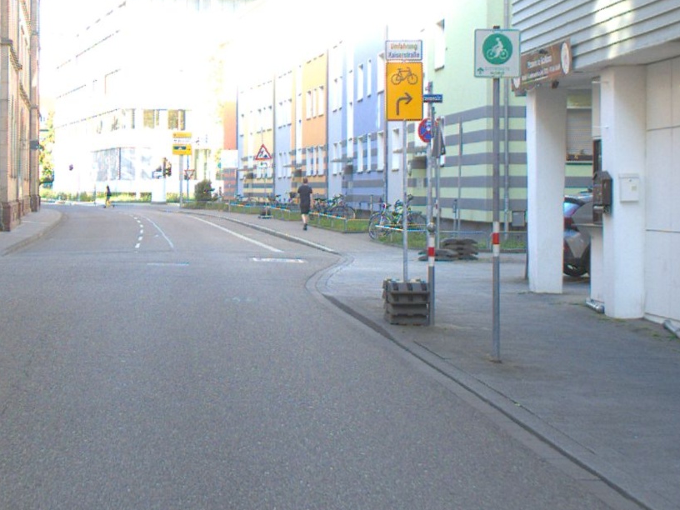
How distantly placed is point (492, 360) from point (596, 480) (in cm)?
495

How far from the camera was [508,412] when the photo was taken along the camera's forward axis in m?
10.2

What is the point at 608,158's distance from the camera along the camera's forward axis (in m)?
17.0

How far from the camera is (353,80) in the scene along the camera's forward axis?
56338 mm

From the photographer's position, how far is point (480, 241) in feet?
110

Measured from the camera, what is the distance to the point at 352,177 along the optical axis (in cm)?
5786

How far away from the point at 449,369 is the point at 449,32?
89.6 ft

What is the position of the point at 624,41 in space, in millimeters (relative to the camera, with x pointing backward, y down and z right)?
(-15794, -2357, 3266)

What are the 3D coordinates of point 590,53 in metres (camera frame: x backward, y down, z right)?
(-17.02, -2.40, 3.11)

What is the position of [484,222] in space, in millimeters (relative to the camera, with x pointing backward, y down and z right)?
(-35788, -830, 3767)

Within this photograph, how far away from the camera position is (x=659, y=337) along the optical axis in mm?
15198

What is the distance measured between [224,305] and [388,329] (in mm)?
3697

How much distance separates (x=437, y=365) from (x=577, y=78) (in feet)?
21.8

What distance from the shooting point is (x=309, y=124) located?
68.2m

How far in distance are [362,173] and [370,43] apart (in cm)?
495

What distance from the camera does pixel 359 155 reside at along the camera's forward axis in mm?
54567

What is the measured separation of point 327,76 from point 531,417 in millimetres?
54473

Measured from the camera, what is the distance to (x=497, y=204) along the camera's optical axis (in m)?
34.6
